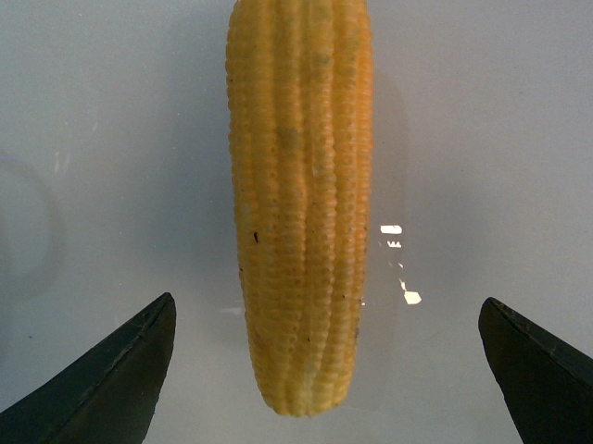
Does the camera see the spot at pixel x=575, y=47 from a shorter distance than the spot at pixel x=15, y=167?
Yes.
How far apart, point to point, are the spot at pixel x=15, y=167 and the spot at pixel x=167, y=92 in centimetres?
8.6 cm.
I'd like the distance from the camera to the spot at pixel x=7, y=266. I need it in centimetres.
18.6 cm.
